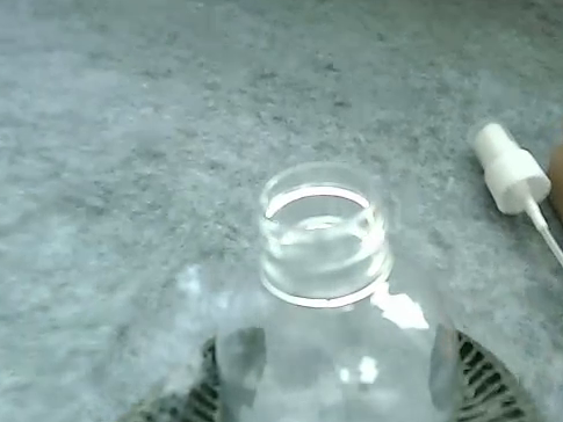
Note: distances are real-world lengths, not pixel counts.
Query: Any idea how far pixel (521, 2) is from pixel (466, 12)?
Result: approximately 3.9 cm
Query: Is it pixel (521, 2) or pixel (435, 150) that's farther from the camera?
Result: pixel (521, 2)
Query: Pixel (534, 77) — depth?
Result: approximately 27.7 cm
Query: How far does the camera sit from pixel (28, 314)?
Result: approximately 19.2 cm
